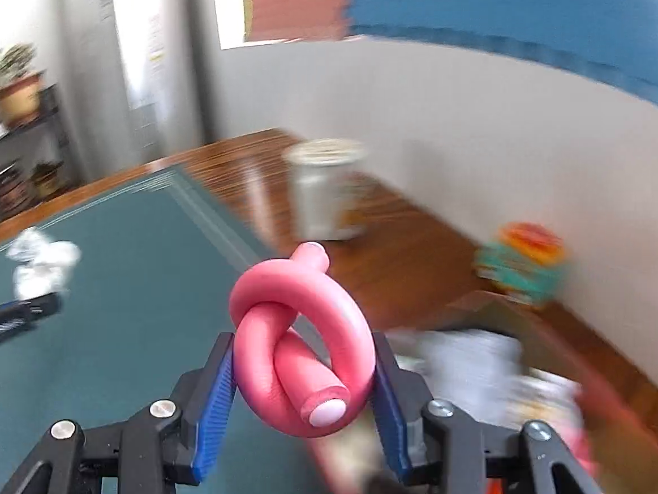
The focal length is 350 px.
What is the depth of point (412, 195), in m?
0.48
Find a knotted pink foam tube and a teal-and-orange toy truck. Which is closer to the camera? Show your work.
Knotted pink foam tube: at (286, 386), depth ≈ 9.6 cm
Teal-and-orange toy truck: at (525, 261), depth ≈ 27.8 cm
Depths: 9.6 < 27.8
Closer to the camera: knotted pink foam tube
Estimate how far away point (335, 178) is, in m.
0.36
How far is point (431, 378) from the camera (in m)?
0.15
